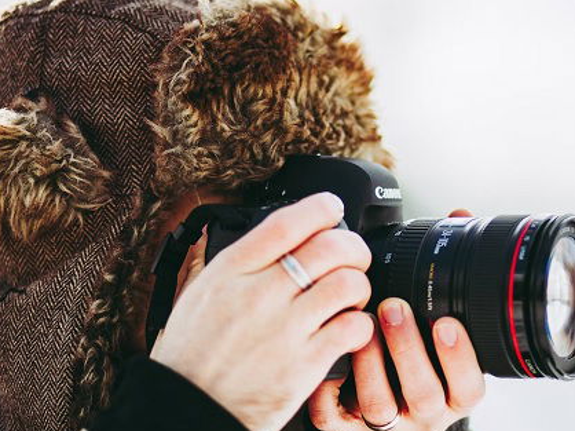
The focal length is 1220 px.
**Question:** Measure longest side of the red ring on lens seen at (512, 300). In cm, please. A rough figure will do. Format: JSON
**Answer:** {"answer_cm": 8}

**Question:** Let me know the length of the lens focus ring seen at (493, 296). In cm, please. A rough figure will do. Format: JSON
**Answer:** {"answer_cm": 8}

**Question:** distance from camera to the red ring on lens seen at (512, 300)? In cm, please. A rough figure will do. Format: JSON
**Answer:** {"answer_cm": 61}

**Question:** I want to know how far the black dslr camera seen at (432, 267) is from the camera. In cm, please. A rough figure will do. Format: JSON
**Answer:** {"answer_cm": 63}

